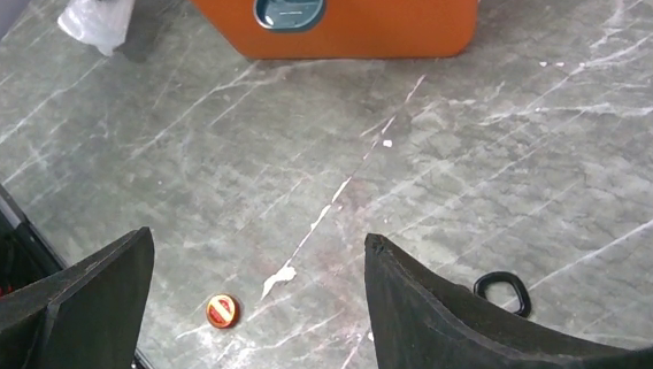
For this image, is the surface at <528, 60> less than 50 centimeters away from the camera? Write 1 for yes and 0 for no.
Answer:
1
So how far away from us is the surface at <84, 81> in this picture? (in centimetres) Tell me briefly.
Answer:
The surface at <84, 81> is at a depth of 52.1 centimeters.
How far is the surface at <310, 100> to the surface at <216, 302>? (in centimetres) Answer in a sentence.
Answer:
The 3D distance between the surface at <310, 100> and the surface at <216, 302> comes to 18.3 centimeters.
